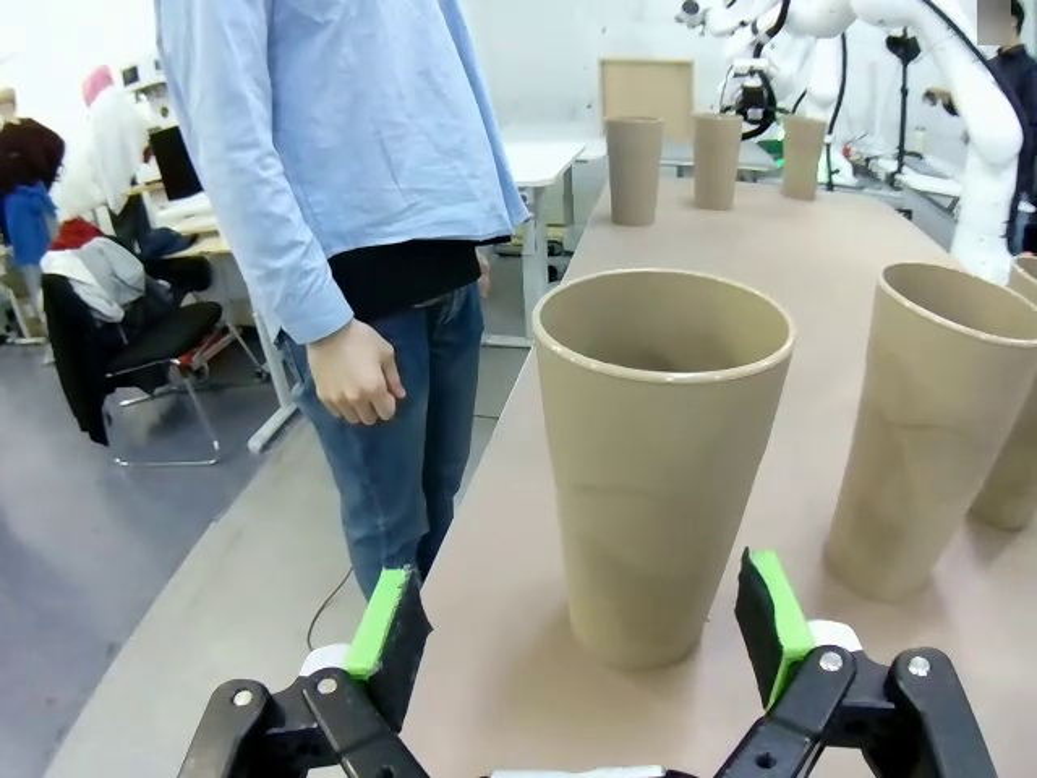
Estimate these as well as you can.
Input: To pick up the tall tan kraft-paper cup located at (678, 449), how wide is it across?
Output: roughly 2.7 inches
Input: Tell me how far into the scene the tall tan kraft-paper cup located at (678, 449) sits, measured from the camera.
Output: roughly 6.6 inches
